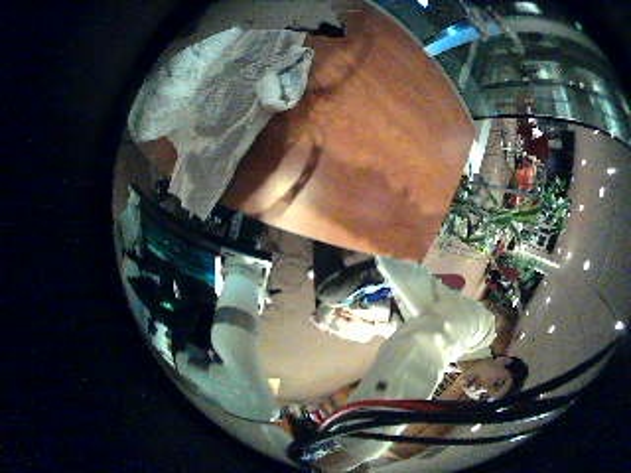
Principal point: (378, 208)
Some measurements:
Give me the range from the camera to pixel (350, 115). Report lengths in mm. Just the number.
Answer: 265
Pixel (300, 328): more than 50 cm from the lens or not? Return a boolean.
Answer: true
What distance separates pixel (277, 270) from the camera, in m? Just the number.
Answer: 0.963
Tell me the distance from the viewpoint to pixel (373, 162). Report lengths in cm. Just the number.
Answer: 32.1
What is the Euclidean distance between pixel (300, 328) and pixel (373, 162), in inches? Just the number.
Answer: 70.9
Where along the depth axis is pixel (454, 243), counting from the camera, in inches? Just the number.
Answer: 81.8
